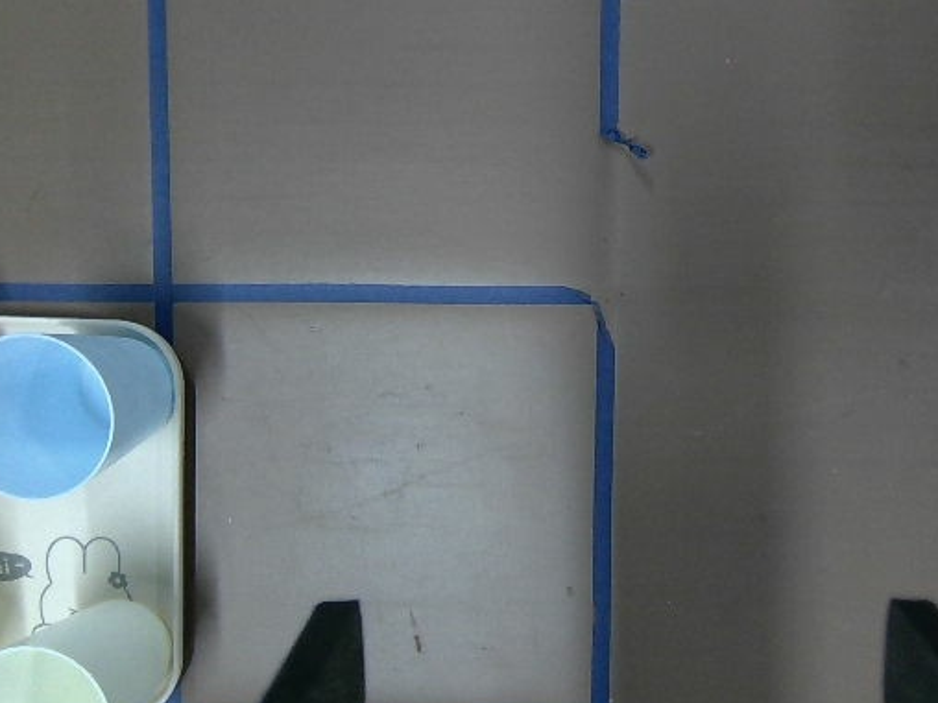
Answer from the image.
Is the statement 'the blue cup @ (36,416) is to the left of the gripper, as the camera sees it' false or true?
true
From the viewpoint of someone looking out from the camera, is the white cup @ (47,702) on their left or right?
left
